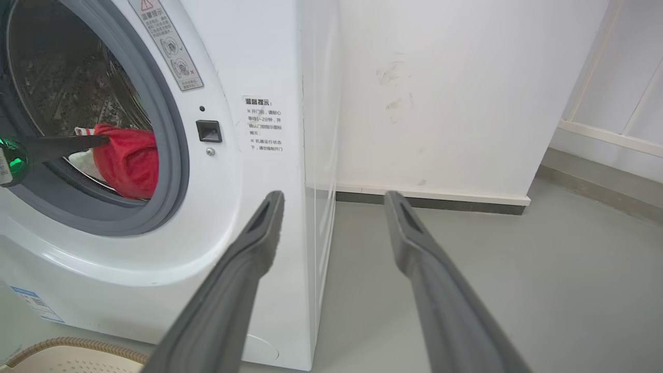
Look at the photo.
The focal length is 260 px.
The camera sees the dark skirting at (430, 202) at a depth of 0.95 metres.
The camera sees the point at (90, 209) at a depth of 0.38 metres.
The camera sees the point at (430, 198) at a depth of 0.94 metres.
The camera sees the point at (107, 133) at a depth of 0.32 metres.
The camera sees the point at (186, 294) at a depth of 0.38 metres.
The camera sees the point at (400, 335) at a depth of 0.57 metres.
